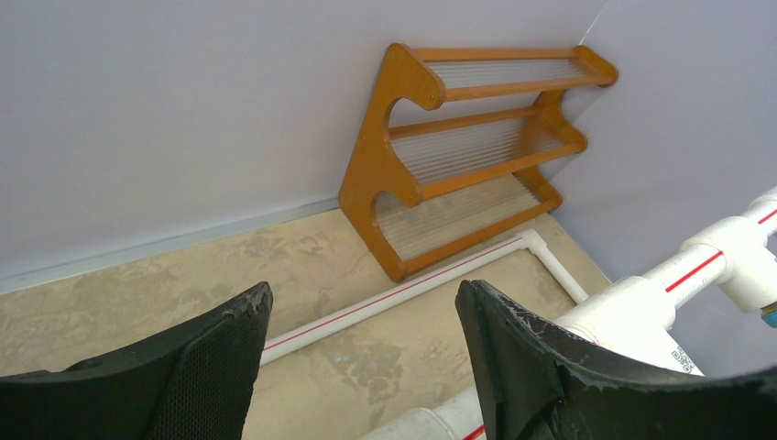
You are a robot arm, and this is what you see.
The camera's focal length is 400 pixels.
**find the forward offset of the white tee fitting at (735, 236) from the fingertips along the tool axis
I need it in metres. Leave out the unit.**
0.089

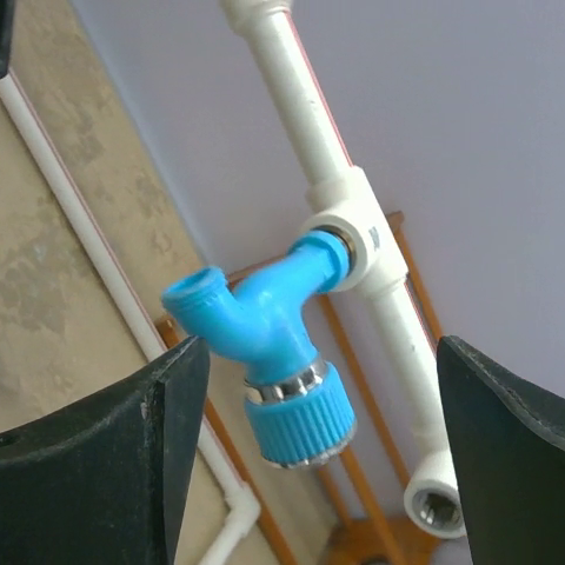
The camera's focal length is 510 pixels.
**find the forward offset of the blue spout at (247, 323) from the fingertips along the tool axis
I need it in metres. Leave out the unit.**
0.011

